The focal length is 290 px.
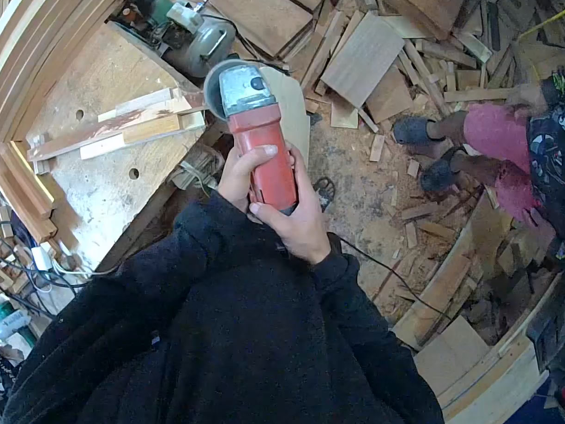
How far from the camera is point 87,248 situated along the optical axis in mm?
514

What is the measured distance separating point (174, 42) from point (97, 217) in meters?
0.611

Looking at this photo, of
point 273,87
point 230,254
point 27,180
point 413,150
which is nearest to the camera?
point 230,254

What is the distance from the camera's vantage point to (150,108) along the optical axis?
40.9 cm

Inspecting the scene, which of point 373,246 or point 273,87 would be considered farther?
point 373,246

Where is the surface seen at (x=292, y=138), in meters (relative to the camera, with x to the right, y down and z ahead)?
(0.044, -0.279, 1.064)

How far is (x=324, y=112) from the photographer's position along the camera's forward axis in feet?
3.800

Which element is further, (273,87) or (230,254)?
(273,87)

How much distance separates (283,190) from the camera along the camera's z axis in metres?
0.376

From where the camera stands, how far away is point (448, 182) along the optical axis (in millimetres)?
1153

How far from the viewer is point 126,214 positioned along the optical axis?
19.46 inches

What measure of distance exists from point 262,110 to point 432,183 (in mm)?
1105

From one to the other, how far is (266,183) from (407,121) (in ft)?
3.268

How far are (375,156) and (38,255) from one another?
4.116ft

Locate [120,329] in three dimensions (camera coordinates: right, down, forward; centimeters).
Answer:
(-16.8, 13.5, 25.5)

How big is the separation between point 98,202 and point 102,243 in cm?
9.0

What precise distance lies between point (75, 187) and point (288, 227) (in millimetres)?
471

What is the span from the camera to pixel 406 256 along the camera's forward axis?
1.265 m

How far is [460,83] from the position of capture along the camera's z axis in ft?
3.437

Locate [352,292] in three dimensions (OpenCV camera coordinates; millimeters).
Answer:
(104, 114, 390)

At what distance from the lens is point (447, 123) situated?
107.8 centimetres

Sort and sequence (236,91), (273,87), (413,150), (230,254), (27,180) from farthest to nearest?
(413,150), (273,87), (27,180), (230,254), (236,91)

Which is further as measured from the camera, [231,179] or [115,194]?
[115,194]
